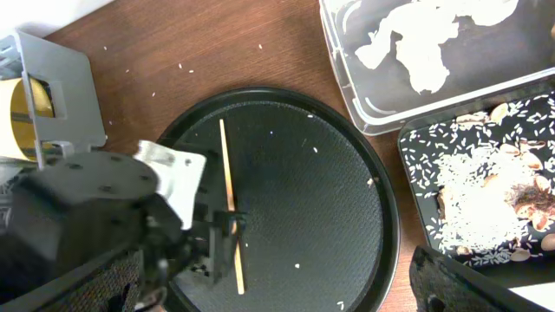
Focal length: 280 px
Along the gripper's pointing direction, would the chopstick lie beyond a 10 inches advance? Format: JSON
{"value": true}
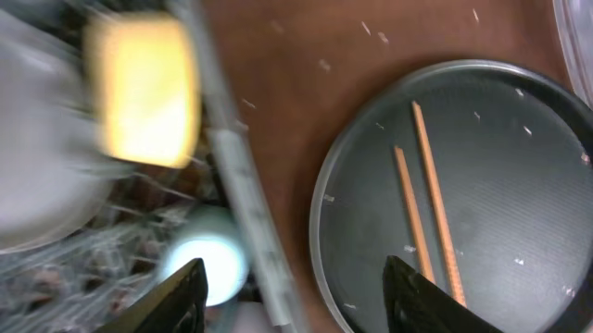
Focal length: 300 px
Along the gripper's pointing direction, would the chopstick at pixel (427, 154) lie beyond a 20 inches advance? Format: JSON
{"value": false}
